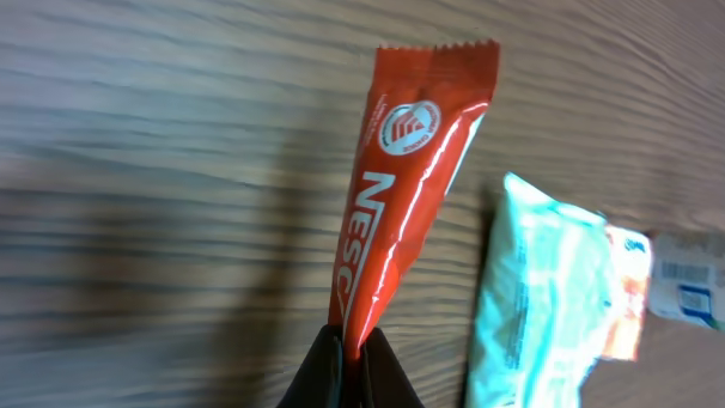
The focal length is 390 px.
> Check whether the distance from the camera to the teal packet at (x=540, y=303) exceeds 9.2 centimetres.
Yes.
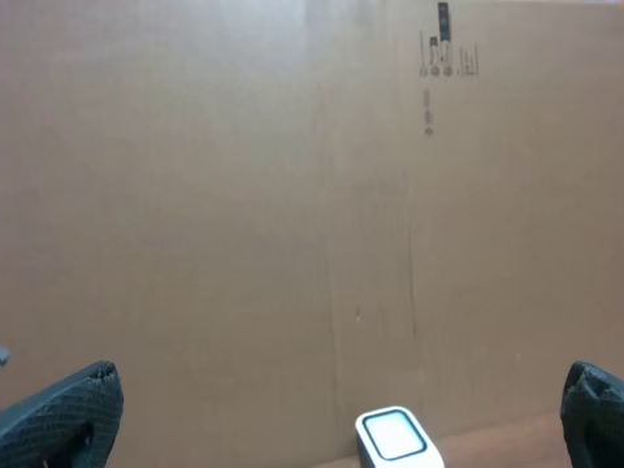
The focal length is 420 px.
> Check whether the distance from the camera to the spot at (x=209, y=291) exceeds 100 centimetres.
No.
